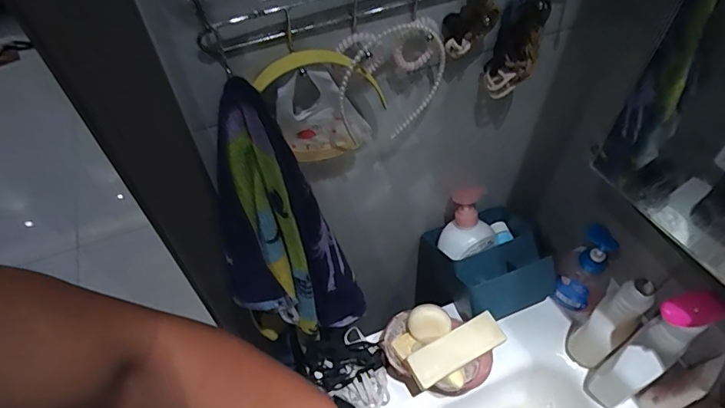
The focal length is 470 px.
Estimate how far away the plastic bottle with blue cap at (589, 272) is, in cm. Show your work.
Endpoints: (601, 224), (569, 315)
Actual span ≈ 14.7 cm
Span in the image = sqrt((601 - 569)^2 + (315 - 224)^2) = 96 px
Depth = focal length * actual span / span in the image = 470 * 14.7 / 96 = 72.0 cm
